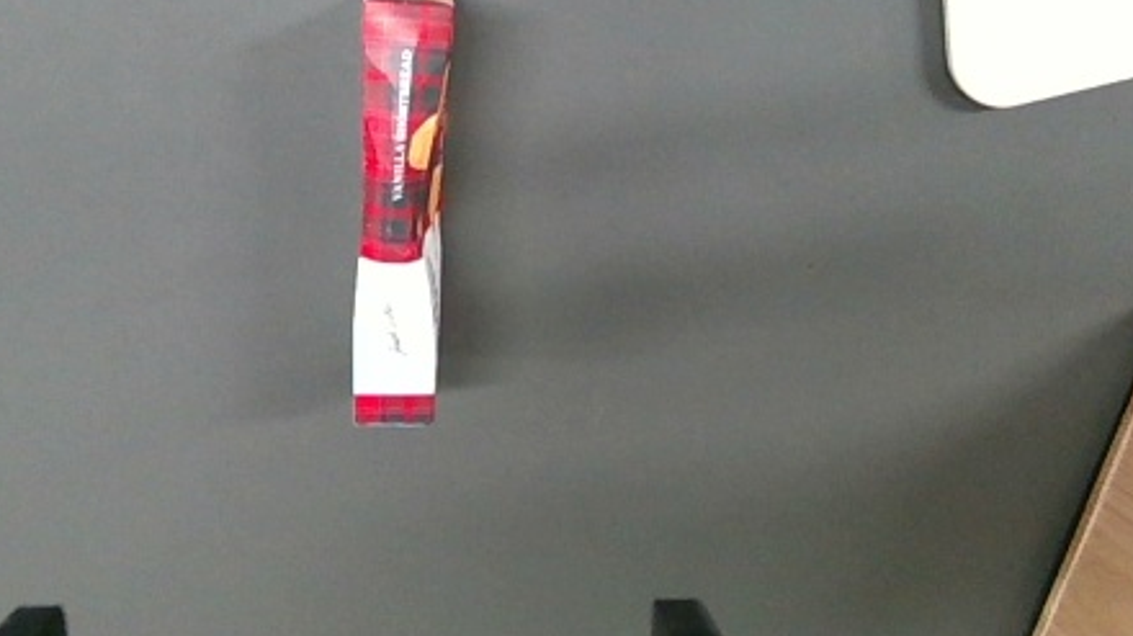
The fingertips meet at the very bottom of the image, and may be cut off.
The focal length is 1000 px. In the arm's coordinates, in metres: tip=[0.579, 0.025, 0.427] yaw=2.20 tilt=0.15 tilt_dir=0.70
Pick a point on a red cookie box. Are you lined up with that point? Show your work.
Red cookie box: at (402, 207)
Where the gripper would land: (389, 182)
Error right in the image ~ 0.006 m
Error up in the image ~ -0.013 m
Image right, in the arm's axes = (cos(yaw), sin(yaw)) = (cos(2.20), sin(2.20)) = (-0.589, 0.808)
Image up, in the arm's axes = (-sin(yaw), cos(yaw)) = (-0.808, -0.589)
Move = error right * image right + error up * image up = 0.006 * (-0.589, 0.808) + (-0.013) * (-0.808, -0.589) = (0.007, 0.013) m
New position = tip + move = (0.579, 0.025) + (0.007, 0.013) = (0.586, 0.038) m
Distance to move = sqrt(0.007**2 + 0.013**2) = 0.015 m
Lined up (within 0.02 m)? 0.015 < 0.02, so yes
